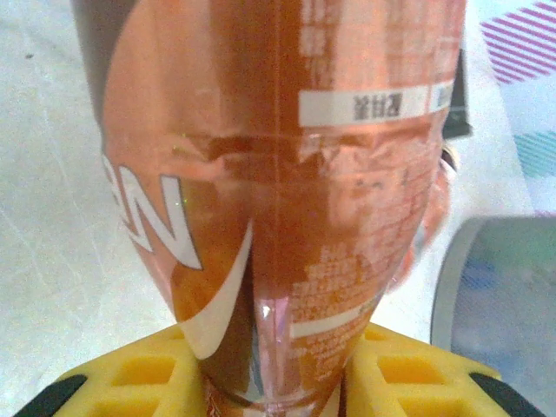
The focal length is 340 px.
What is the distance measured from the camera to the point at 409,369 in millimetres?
69

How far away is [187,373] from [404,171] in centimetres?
5.2

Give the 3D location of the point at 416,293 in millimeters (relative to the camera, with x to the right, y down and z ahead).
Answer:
(120, 70, 283)

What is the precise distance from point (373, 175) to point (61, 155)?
109 mm

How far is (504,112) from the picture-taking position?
0.429 meters

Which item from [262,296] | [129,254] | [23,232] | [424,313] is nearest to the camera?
[262,296]

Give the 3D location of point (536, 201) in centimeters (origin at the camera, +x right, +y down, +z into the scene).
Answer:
(40.3, -1.3, 51.6)

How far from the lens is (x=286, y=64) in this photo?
0.129ft

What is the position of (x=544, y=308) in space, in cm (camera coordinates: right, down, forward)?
(19.7, 7.2, 24.5)

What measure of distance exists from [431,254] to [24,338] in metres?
0.290

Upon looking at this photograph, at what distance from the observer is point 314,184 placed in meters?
0.045

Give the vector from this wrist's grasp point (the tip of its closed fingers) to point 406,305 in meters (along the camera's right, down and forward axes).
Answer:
(0.106, 0.041, 0.179)

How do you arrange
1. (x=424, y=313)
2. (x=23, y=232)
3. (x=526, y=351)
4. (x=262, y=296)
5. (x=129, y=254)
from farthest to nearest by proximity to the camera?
(x=424, y=313) > (x=526, y=351) > (x=129, y=254) > (x=23, y=232) > (x=262, y=296)

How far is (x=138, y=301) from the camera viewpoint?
0.133 meters

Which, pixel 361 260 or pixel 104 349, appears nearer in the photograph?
pixel 361 260

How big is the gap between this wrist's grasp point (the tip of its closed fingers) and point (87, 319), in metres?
0.073

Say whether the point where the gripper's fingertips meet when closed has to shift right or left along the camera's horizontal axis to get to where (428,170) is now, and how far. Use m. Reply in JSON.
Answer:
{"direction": "right", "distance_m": 0.024}

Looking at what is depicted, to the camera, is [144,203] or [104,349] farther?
[104,349]

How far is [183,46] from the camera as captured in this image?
40mm

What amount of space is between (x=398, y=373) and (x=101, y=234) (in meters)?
0.106

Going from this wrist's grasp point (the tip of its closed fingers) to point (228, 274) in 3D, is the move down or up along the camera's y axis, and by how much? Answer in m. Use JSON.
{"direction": "up", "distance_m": 0.026}

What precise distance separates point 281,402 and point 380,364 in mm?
22

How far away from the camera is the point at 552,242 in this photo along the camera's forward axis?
272mm

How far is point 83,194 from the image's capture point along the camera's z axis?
0.390 feet

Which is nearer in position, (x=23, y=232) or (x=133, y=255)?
(x=23, y=232)

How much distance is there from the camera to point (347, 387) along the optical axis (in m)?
0.066
